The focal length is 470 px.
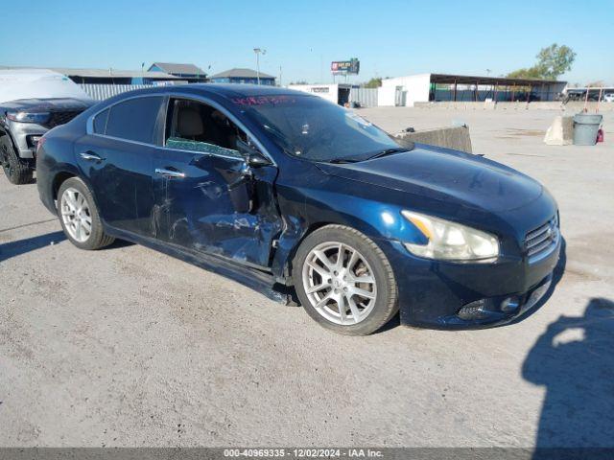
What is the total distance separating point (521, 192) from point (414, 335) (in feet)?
4.19

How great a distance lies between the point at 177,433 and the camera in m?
2.32

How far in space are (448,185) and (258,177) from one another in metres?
1.31

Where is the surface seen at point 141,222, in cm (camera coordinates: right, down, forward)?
(-144, -6, 408)

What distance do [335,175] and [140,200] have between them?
1830 millimetres

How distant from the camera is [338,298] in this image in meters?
3.15

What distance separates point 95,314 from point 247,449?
6.21 ft

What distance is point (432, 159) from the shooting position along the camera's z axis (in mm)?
3824

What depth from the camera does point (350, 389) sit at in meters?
2.63

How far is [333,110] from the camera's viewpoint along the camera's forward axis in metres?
4.35

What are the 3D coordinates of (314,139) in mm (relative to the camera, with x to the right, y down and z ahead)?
(57, -715, 3697)

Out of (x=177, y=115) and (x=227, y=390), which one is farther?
(x=177, y=115)

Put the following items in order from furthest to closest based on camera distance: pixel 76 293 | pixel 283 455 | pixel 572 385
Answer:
pixel 76 293 > pixel 572 385 > pixel 283 455

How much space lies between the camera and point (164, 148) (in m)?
3.86

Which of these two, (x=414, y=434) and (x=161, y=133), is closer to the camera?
(x=414, y=434)

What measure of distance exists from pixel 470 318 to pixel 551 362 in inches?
22.4

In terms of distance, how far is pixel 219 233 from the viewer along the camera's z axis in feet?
11.7

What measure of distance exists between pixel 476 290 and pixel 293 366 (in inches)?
46.7

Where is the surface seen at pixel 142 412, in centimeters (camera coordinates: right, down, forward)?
(-87, 96, 247)

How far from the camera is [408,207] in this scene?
2.83 metres

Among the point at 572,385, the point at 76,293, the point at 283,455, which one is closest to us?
the point at 283,455

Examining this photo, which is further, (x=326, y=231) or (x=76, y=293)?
(x=76, y=293)

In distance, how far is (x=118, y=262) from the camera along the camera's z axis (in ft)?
15.0
